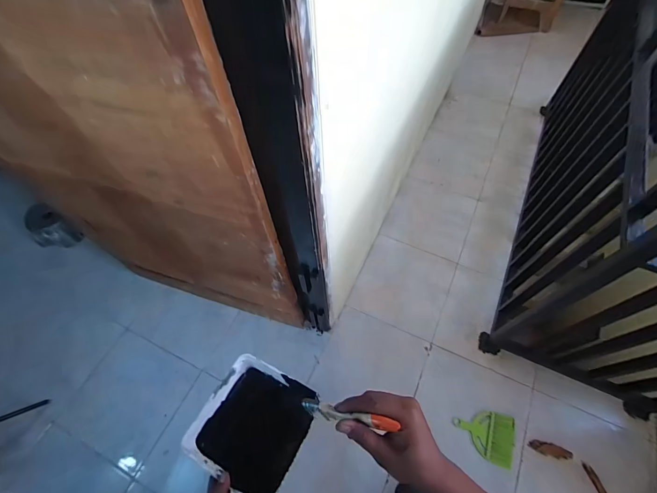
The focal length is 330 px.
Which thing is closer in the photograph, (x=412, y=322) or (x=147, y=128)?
(x=147, y=128)

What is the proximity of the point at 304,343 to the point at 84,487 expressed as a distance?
0.876 meters

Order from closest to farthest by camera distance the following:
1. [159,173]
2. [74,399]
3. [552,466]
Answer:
[159,173] < [552,466] < [74,399]

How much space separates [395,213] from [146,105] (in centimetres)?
142.0

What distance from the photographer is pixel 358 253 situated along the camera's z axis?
1.440 m

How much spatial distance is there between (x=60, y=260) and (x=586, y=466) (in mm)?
2263

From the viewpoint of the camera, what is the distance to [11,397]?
1.274 metres

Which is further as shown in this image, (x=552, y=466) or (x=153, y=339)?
(x=153, y=339)

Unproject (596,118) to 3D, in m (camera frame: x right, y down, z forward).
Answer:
(0.898, -0.427, 1.119)

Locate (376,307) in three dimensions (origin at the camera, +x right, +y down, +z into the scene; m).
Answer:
(0.201, 0.257, 1.404)

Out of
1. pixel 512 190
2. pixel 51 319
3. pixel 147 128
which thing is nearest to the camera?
pixel 147 128

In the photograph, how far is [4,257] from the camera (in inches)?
64.25

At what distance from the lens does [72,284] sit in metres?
1.505

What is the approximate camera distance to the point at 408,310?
1382 mm

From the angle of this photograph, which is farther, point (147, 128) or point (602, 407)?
point (602, 407)

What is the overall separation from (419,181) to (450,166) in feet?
1.323

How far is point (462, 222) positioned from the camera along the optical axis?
62.10 inches

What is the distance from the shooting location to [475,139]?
6.369 ft

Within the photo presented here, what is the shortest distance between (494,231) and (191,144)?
141.5 cm

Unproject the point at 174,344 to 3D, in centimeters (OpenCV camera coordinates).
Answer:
(-62.2, 39.7, 135.3)

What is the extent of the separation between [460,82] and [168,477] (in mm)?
2411

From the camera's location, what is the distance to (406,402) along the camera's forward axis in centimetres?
39.9

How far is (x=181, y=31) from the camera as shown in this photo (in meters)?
0.368
